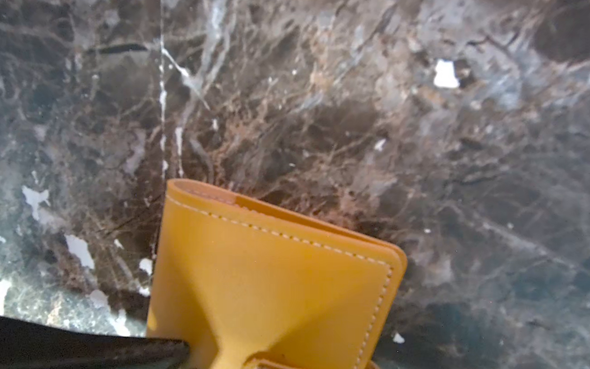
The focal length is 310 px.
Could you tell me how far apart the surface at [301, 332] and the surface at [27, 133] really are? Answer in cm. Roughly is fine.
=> ~12 centimeters
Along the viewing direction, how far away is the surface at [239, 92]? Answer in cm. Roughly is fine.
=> That's 10 centimeters.
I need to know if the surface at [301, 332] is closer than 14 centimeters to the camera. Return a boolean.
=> true
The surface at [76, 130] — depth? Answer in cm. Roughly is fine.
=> Close to 11 centimeters.
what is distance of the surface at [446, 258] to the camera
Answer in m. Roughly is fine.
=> It's about 0.10 meters away.
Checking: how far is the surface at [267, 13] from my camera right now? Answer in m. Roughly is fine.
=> Its depth is about 0.09 meters.
